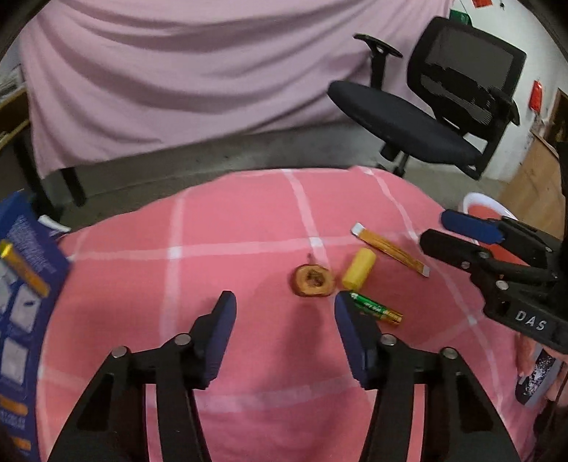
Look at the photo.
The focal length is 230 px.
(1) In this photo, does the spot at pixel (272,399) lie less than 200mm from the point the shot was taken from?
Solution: yep
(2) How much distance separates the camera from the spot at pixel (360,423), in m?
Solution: The camera is 0.079m from the spot at pixel (360,423).
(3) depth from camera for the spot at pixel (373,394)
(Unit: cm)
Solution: Depth: 9.2cm.
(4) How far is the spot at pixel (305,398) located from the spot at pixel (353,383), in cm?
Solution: It comes to 2.8cm.
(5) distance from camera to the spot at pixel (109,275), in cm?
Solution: About 12.2cm.
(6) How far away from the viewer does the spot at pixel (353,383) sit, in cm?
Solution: That's 9.8cm.
